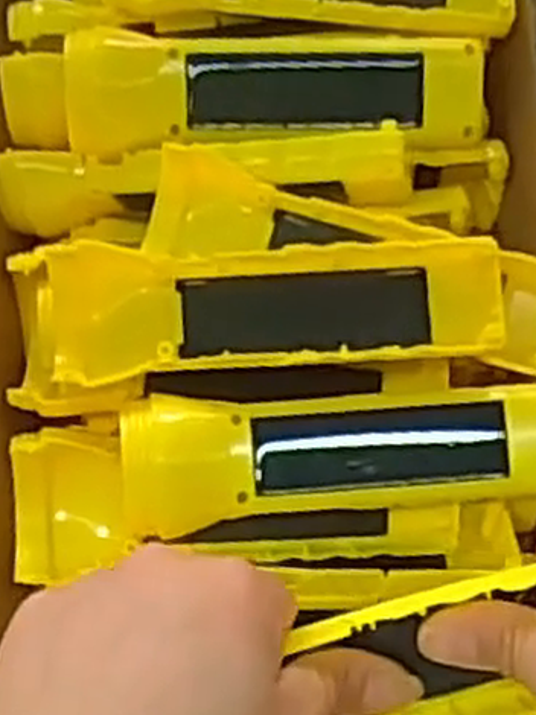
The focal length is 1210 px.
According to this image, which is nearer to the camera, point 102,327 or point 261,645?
point 261,645

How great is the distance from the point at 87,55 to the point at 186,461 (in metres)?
0.168

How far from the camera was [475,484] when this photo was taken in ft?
1.422

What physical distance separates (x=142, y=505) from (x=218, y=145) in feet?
0.482

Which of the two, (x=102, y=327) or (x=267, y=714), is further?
(x=102, y=327)

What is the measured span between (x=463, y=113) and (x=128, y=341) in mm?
164

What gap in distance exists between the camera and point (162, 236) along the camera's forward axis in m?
0.482

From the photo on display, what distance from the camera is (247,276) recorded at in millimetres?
456

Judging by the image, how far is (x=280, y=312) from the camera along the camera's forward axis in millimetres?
460

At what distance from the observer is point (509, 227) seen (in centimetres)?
52.2

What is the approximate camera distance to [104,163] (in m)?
0.494

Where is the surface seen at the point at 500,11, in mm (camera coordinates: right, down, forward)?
(94, -138, 498)

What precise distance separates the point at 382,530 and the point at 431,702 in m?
0.123

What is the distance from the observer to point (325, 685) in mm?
321

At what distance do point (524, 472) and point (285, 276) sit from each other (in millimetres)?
114

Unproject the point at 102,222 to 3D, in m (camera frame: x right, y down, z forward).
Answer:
(-0.068, -0.055, 0.509)

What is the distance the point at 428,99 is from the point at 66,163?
14.7cm

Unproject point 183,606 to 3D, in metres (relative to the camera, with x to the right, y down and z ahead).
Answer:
(-0.020, 0.060, 0.287)

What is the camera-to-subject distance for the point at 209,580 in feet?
0.963

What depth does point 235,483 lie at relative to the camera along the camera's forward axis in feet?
1.403
